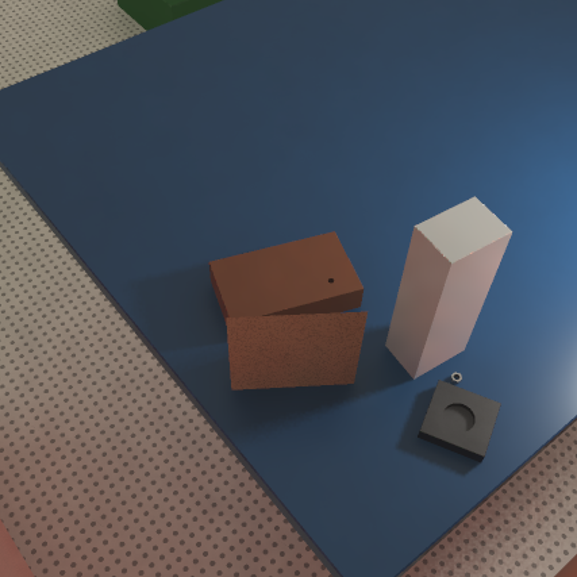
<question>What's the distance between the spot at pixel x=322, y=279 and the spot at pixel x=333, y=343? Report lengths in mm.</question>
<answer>152 millimetres.</answer>
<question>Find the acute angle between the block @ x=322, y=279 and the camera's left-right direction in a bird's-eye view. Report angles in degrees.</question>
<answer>19°.</answer>
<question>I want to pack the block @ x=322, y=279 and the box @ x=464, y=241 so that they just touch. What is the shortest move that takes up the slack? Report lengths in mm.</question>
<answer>70 millimetres.</answer>
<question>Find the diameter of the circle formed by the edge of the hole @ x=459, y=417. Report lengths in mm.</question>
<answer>40 millimetres.</answer>
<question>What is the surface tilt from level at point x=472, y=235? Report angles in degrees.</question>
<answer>0°.</answer>
